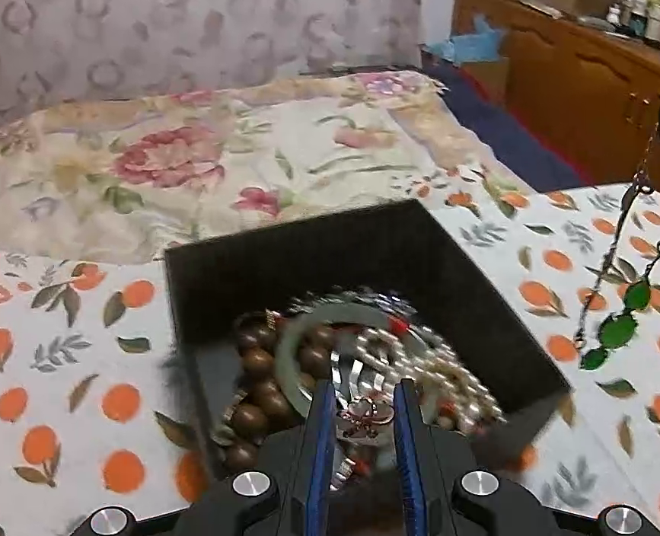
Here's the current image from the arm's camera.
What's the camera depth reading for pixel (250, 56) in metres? 1.86 m.
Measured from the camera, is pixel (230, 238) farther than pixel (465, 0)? Nope.
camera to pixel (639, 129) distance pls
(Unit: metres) 1.20 m.
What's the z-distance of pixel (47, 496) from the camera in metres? 0.16 m.
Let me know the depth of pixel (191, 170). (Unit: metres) 0.93 m.
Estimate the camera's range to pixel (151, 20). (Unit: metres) 1.61 m.
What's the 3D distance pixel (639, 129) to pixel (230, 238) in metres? 1.49 m.
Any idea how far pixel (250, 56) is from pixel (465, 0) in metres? 1.03 m.
